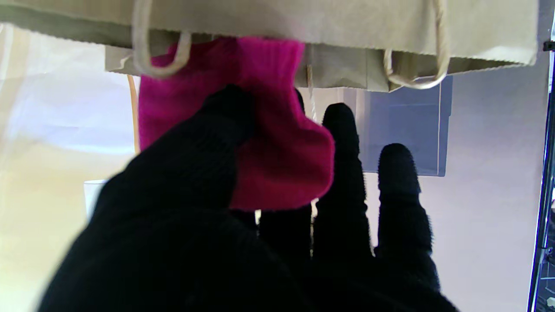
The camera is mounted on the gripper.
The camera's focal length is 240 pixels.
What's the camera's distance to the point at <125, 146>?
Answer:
Approximately 547 millimeters
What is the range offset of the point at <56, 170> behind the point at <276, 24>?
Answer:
Approximately 429 millimeters
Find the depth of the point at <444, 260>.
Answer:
Approximately 534 millimeters
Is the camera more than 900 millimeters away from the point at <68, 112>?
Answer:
No
